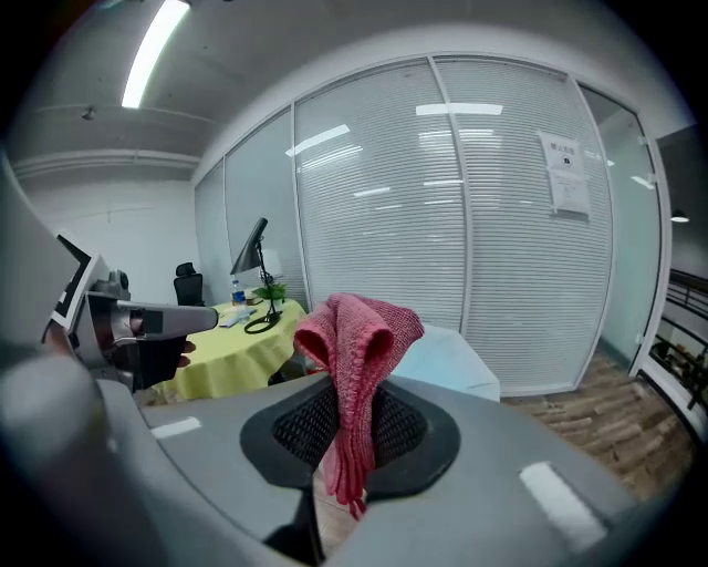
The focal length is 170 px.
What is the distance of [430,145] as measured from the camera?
31.16 inches

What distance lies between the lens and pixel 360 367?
0.077 m

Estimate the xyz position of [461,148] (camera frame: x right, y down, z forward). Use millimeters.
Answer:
(640, -804, 728)

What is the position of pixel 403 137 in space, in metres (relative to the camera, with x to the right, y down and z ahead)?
(0.311, -0.925, 0.836)

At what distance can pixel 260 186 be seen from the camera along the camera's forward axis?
1.350 metres

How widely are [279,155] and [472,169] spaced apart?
149.7 cm

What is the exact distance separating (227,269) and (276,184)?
4.477ft

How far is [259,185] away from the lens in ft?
4.435

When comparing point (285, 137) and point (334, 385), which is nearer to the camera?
point (334, 385)

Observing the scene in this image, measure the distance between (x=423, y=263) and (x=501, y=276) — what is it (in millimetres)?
505

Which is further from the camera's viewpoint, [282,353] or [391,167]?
[391,167]

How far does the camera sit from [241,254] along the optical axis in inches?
28.17

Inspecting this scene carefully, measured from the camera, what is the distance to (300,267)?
136.8 cm

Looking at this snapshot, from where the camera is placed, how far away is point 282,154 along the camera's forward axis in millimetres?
1170

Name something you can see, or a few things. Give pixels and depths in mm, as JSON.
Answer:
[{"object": "crumpled pink-red knitted cloth", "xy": [355, 364], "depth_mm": 78}]

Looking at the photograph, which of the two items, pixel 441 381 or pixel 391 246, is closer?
pixel 441 381

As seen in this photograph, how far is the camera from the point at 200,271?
2389 millimetres

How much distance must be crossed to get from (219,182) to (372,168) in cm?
206.5
